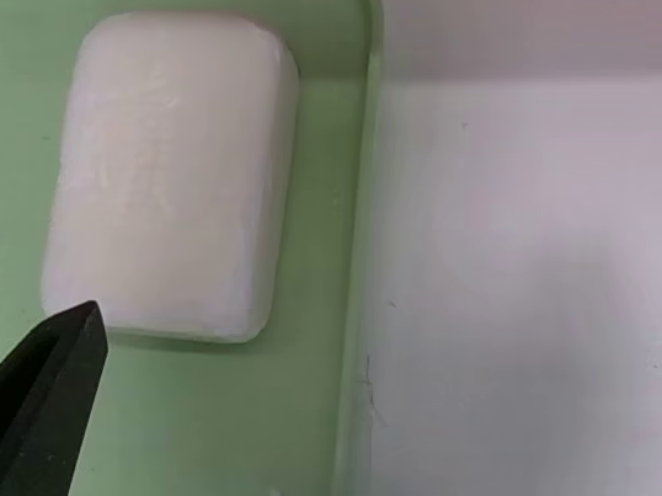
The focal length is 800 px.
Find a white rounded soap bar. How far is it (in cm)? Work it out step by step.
Pixel: (164, 236)
Endpoints: (150, 334), (194, 12)
Span in the image = √((194 − 150)² + (334 − 12)²) = 325 px
Real span ≈ 8.5 cm
Depth = focal length × real span / span in the image = 800 × 8.5 / 325 = 20.9 cm
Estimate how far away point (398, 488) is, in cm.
21.4
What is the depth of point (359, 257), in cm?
22.6
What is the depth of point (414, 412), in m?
0.217
